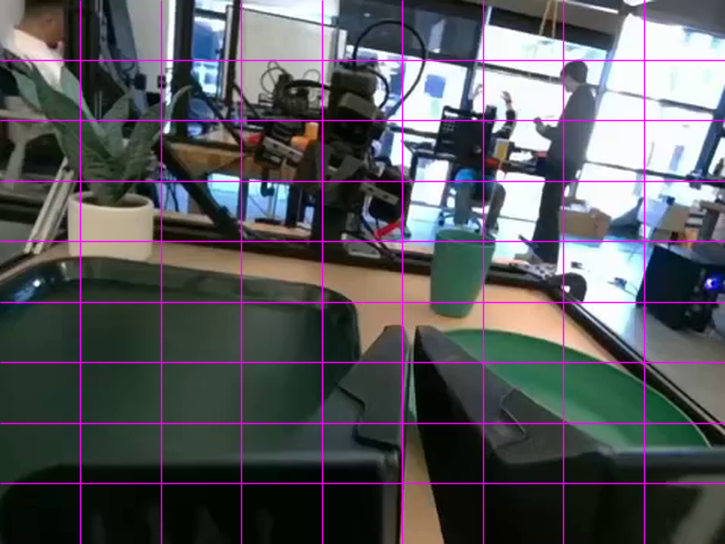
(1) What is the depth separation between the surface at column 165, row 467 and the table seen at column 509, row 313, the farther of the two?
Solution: 25.7 inches.
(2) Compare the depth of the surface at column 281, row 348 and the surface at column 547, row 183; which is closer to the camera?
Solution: The surface at column 281, row 348.
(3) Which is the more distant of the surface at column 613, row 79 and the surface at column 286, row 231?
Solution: The surface at column 613, row 79.
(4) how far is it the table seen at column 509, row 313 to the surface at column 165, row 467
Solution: 27.2 inches.
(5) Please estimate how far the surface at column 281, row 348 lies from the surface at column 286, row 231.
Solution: 14.2 inches.
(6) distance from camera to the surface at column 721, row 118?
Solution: 184.3 inches.
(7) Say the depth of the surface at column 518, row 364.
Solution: 19.5 inches.
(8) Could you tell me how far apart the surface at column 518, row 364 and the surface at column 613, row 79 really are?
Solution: 212.9 inches.
